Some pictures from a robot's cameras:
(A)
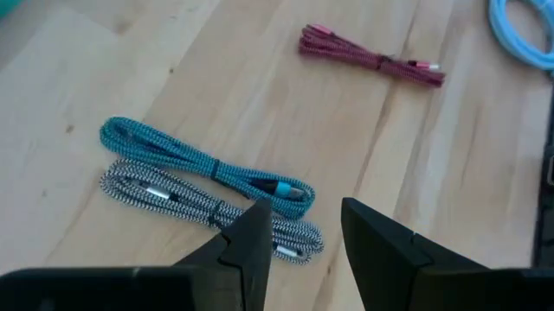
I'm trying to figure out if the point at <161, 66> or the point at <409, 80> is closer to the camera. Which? The point at <161, 66>
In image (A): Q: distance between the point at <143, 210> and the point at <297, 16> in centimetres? Approximately 22.9 cm
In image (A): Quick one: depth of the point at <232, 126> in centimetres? Approximately 23.7 cm
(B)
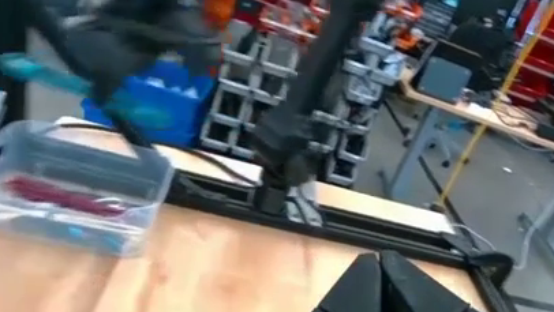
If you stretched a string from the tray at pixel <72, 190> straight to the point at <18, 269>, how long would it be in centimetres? Approximately 15.4 cm
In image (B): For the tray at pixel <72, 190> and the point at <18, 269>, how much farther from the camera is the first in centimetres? Approximately 13.6 cm
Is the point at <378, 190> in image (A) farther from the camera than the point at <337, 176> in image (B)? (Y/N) N
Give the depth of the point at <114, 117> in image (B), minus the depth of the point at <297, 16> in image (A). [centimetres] 32.1 cm
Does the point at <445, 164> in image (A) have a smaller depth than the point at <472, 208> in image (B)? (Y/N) Y
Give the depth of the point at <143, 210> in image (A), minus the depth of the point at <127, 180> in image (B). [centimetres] -43.7 cm
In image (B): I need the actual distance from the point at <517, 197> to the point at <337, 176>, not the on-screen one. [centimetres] Approximately 200.0 cm
